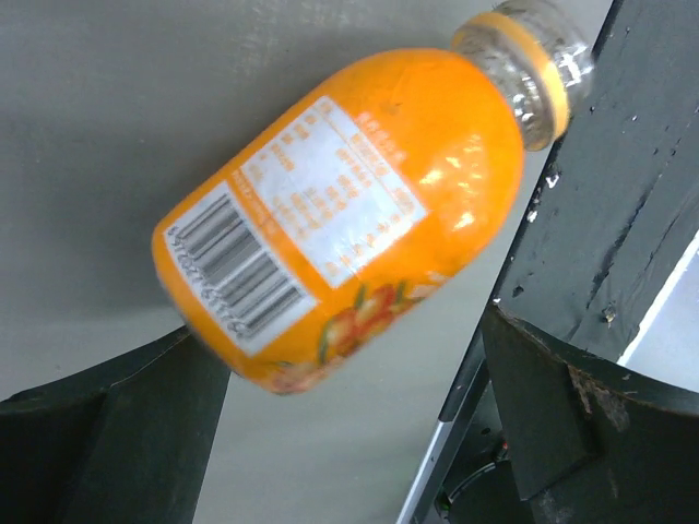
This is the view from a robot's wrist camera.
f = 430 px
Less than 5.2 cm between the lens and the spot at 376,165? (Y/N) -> N
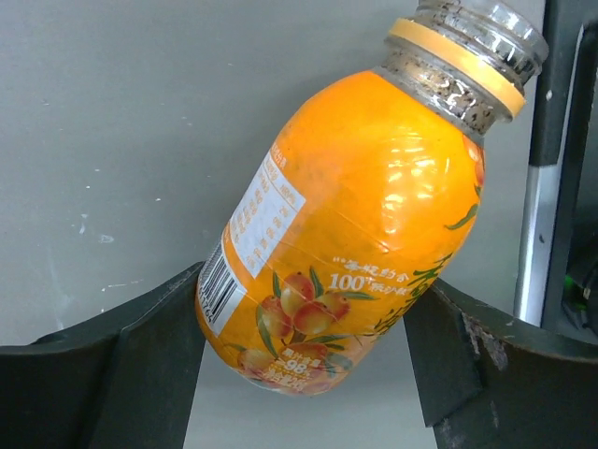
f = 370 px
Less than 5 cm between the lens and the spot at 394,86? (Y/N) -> N
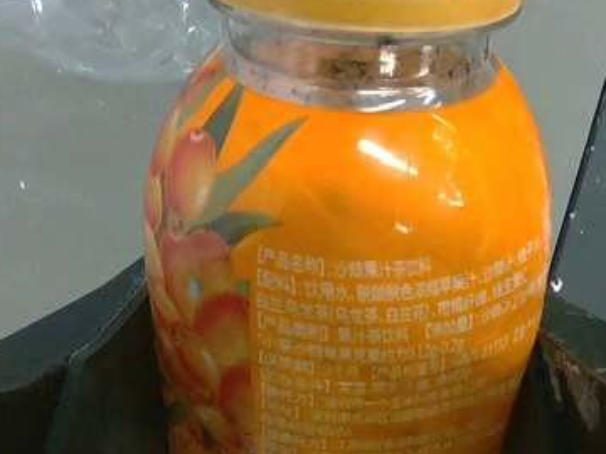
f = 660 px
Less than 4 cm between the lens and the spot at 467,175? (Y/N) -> N
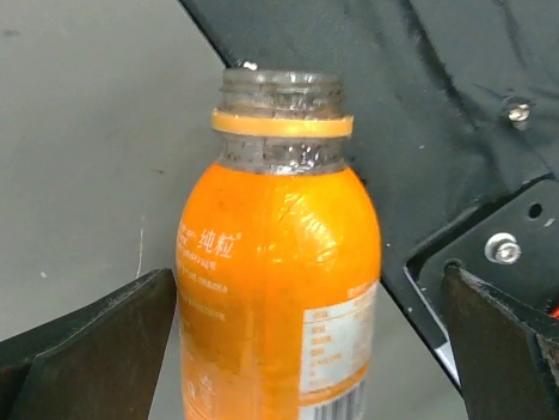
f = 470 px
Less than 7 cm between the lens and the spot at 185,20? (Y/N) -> N
